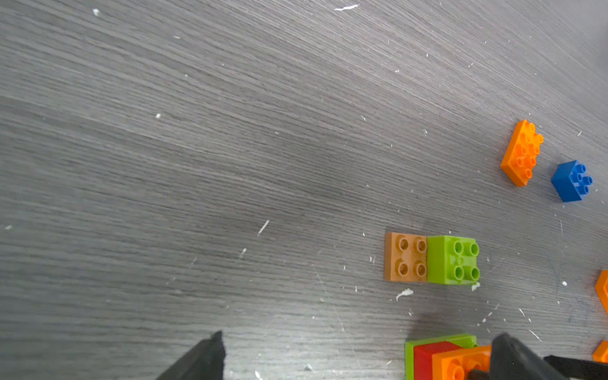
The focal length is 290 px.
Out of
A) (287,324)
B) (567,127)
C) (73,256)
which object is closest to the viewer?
(73,256)

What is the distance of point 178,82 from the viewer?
0.182m

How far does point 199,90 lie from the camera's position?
18.5cm

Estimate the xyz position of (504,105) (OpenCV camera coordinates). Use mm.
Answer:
(218, -86, 283)

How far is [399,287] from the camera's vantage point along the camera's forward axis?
0.205 metres

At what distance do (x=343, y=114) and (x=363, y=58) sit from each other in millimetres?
52

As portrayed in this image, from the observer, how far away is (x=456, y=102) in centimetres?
25.7

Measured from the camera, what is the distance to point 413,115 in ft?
0.777

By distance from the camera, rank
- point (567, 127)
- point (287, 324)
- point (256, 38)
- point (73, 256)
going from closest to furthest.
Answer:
point (73, 256)
point (287, 324)
point (256, 38)
point (567, 127)

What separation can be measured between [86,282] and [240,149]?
0.095 meters

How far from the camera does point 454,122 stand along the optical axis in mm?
252

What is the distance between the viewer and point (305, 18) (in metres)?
0.218

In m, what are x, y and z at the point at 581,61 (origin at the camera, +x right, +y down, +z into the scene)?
(0.407, -0.178, 0.363)

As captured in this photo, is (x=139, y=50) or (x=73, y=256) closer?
(x=73, y=256)

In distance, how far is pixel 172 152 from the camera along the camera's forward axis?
175mm

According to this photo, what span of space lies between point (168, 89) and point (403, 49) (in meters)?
0.188

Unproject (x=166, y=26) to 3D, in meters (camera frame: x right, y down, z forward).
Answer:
(-0.078, -0.090, 0.186)

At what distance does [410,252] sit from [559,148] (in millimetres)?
273

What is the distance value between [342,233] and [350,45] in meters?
0.139

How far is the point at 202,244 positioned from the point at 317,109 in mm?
111

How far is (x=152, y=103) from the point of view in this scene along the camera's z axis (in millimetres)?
176

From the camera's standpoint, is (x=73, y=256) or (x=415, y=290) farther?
(x=415, y=290)
